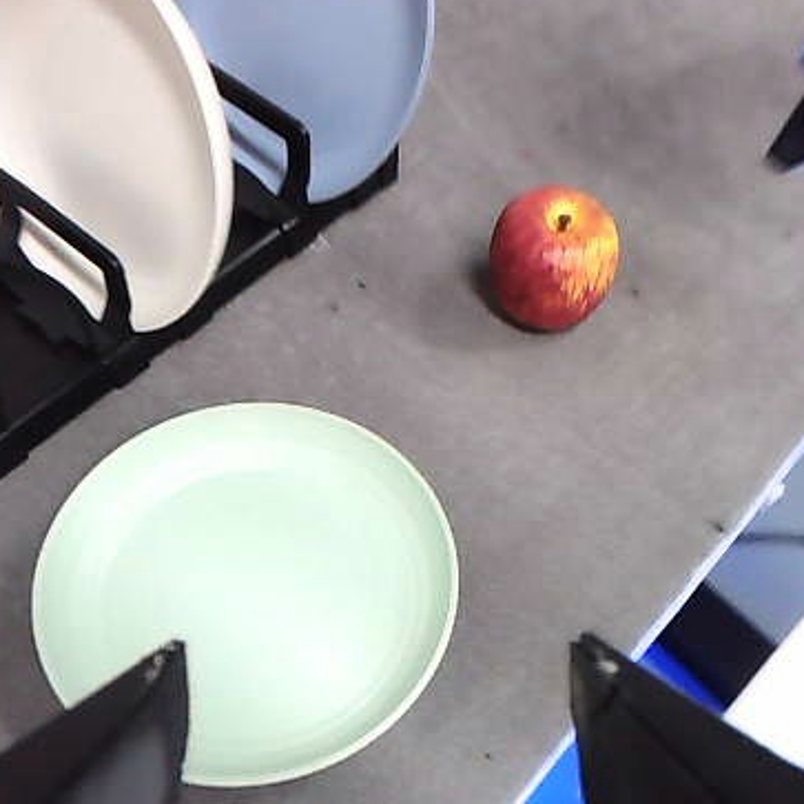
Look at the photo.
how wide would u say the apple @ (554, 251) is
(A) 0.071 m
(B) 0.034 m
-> A
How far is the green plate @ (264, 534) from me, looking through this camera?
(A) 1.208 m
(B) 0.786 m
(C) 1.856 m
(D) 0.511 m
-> D
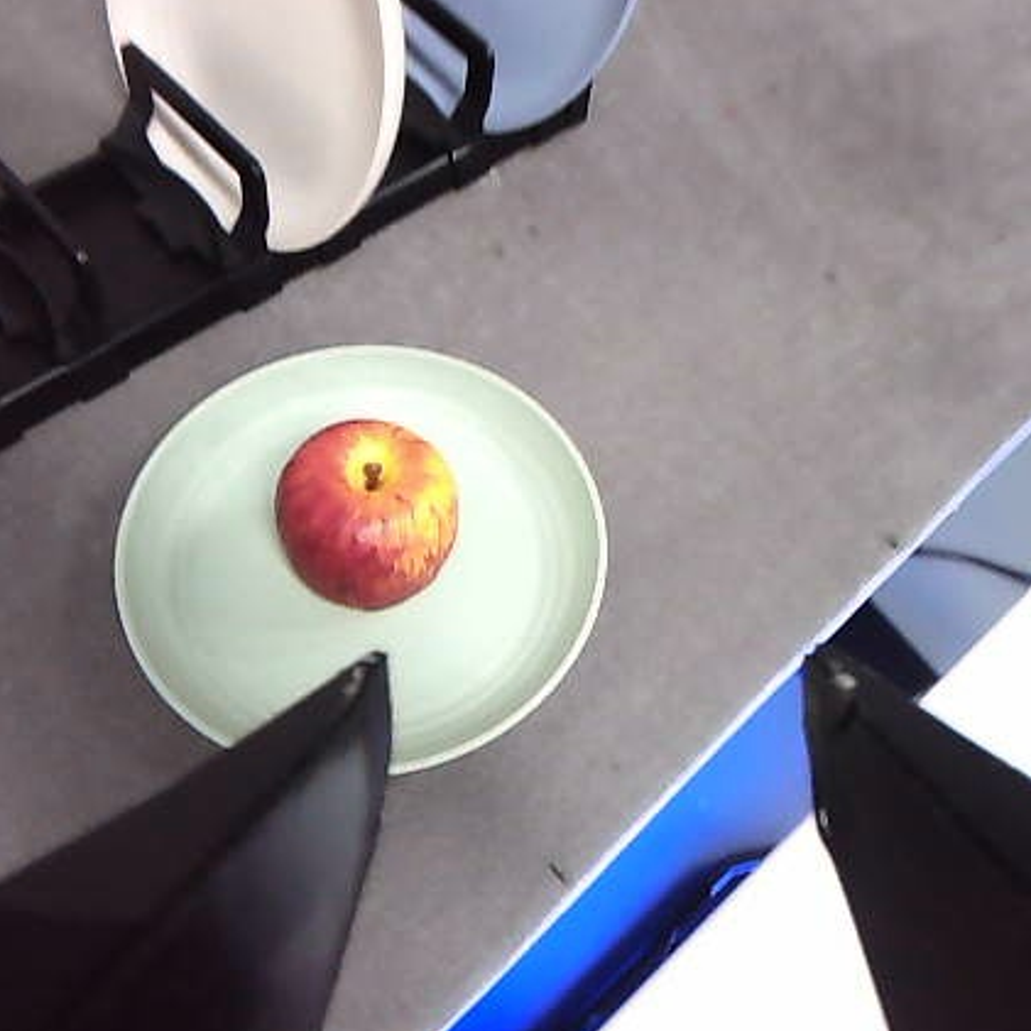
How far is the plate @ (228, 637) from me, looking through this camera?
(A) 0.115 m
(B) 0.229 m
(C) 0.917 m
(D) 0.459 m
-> D
